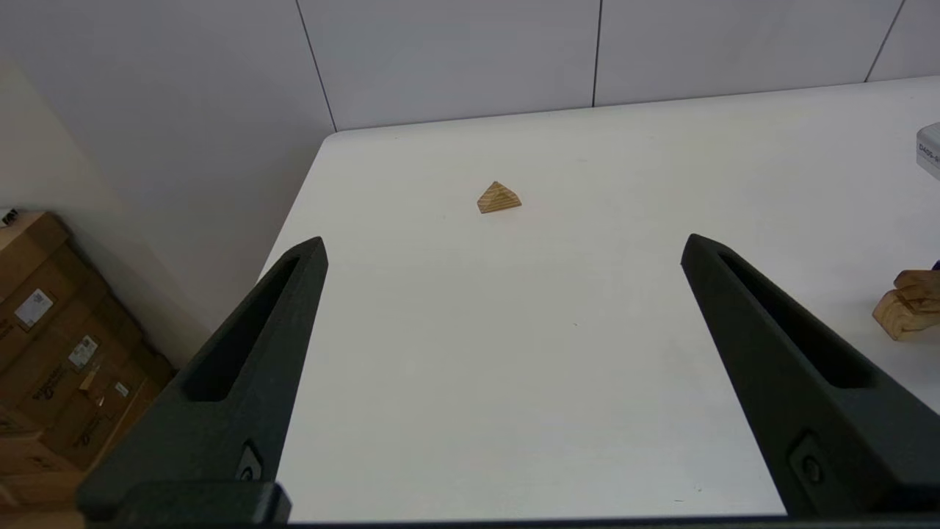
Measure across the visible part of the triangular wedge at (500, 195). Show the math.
True span ≈ 4.4 cm
Edges: (477, 200), (514, 192)
Span in pixels = √((514 - 477)² + (200 - 192)²) = 38 px
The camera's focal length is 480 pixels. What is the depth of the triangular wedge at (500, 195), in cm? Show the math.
Distance from the camera = focal length · true span / span in pixels = 480 · 4.4 / 38 = 55.6 cm
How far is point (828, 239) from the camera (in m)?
0.468
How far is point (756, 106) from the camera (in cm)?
68.0
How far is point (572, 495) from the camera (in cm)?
30.7
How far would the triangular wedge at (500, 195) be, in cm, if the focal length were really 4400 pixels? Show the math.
Distance from the camera = focal length · true span / span in pixels = 4400 · 4.4 / 38 = 509.5 cm
